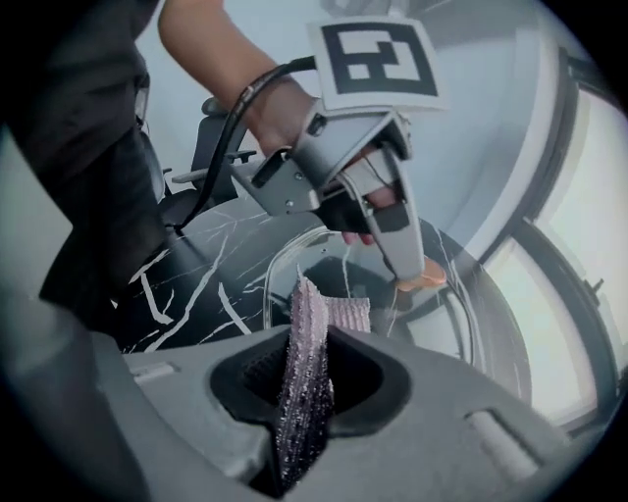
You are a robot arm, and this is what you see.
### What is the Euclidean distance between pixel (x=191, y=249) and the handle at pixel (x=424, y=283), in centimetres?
Around 29.9 cm

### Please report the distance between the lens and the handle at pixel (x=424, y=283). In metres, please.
Around 0.133 m

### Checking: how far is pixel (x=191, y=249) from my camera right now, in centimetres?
Around 17.7 cm

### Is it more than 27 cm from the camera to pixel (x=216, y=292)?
No

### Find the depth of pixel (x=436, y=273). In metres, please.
Around 0.133 m

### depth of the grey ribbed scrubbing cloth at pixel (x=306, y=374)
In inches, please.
Around 2.1 in

